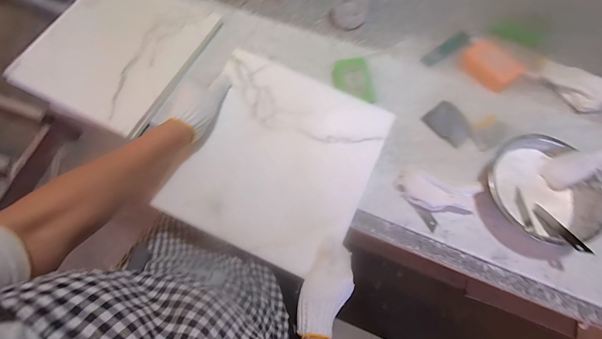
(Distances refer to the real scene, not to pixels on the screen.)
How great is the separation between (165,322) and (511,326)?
3.807ft

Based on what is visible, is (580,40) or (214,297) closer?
(214,297)

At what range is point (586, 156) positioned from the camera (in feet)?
1.388

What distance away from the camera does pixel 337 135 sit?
484 mm

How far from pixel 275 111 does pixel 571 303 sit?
52.9 centimetres

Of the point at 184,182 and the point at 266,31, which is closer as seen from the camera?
the point at 184,182

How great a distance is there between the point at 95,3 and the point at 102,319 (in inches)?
27.10

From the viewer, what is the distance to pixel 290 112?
0.488 metres

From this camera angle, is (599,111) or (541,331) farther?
(541,331)

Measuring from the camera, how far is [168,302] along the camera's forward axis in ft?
0.831

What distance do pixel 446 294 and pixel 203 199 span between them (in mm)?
994

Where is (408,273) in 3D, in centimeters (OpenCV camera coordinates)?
(41.4, 40.0, 112.3)

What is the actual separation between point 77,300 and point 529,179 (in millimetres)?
575

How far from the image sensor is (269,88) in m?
0.498

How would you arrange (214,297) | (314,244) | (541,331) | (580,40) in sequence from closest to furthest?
(214,297) → (314,244) → (580,40) → (541,331)

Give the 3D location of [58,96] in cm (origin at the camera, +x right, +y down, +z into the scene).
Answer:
(-49.6, -15.0, 59.6)

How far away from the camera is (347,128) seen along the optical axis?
0.484 meters

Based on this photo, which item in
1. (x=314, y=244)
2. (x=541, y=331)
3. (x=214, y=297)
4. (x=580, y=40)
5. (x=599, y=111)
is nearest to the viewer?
(x=214, y=297)

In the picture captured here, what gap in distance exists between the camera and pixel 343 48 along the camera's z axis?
0.588 m

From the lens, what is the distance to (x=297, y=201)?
0.476 meters

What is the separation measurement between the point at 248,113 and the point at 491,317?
107.2cm

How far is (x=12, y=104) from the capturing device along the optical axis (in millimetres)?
1309

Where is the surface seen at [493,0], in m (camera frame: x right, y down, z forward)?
(0.407, -0.356, 0.614)
